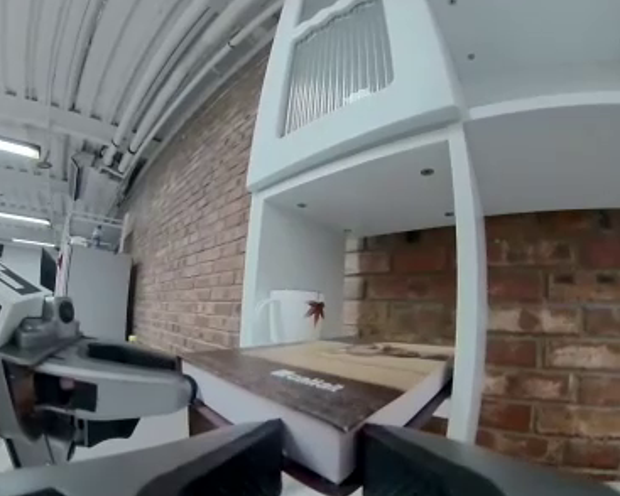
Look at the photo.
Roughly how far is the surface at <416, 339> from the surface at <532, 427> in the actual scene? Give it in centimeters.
27.8 centimeters.
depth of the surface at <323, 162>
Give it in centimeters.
30.9 centimeters.
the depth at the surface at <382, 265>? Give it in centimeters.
55.5 centimeters.
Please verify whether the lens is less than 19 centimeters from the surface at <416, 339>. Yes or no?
No.
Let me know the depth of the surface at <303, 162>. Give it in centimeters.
32.1 centimeters.
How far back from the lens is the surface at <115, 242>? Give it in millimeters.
2559 millimeters.
